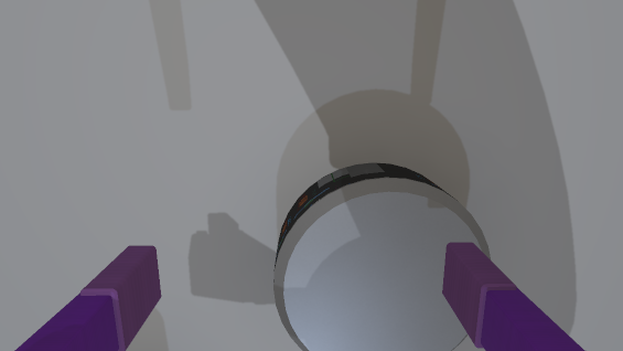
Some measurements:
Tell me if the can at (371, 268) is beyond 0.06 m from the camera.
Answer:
yes
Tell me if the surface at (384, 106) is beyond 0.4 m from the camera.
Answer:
no
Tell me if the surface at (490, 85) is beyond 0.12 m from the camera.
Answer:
yes
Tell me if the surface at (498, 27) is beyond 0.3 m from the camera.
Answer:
no
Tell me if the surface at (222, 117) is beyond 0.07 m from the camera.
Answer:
yes
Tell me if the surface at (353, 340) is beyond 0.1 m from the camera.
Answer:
yes
